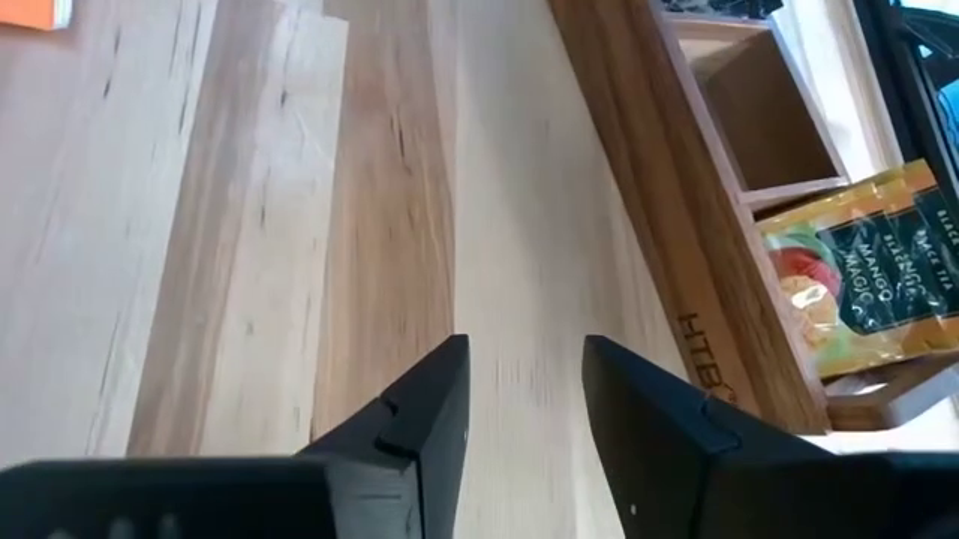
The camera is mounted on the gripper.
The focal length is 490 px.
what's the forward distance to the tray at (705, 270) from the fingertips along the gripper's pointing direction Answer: Something like 76 millimeters.
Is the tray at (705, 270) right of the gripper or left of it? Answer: It's right for the tray at (705, 270).
